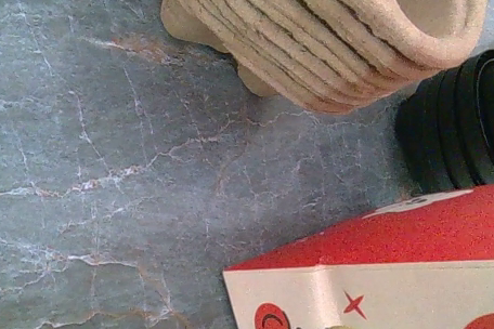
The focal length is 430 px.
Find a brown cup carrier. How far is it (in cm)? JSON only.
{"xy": [329, 20], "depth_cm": 11.5}
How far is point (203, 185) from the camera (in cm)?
17.3
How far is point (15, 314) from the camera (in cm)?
12.9
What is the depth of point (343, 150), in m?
0.225
